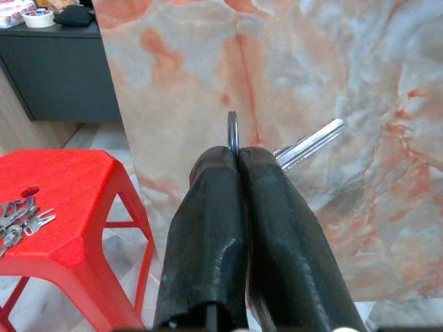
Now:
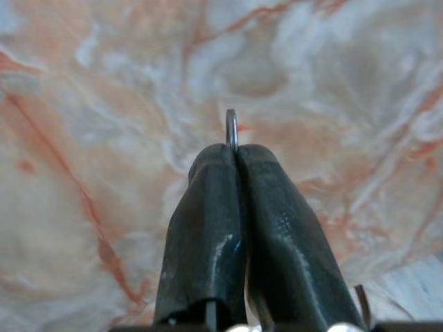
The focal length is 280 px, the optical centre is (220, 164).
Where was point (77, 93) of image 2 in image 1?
[287, 39]
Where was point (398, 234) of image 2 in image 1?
out of view
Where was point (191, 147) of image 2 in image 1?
[359, 106]
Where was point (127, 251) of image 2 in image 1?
hidden
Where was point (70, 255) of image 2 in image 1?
hidden
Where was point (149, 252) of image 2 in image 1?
hidden
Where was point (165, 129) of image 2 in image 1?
[345, 84]
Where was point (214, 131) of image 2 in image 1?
[387, 92]
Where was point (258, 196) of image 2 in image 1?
on the gripper
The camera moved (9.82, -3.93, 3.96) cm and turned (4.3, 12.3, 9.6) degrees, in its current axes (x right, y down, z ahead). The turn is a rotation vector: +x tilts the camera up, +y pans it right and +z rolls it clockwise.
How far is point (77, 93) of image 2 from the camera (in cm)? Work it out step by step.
Match in image 1: (287, 39)
Lens distortion: small
Corrected for the turn = (287, 39) rotated by (-4.3, -12.3, -9.6) degrees = (206, 62)
Disparity in x = 206 - 77 = 129 px
Pixels from centre = 206 - 220 = -14 px
Depth = (focal length × move right - pixels from centre × move ahead) / disparity = (280 × 9.82 - (-14) × 3.96) / 129 = (2749.6 - (-55.44)) / 129 = 2805.04 / 129 = 21.7 cm
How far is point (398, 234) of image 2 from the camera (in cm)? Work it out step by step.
Match in image 1: out of view, so can't triangulate
Depth ≈ 53.6 cm
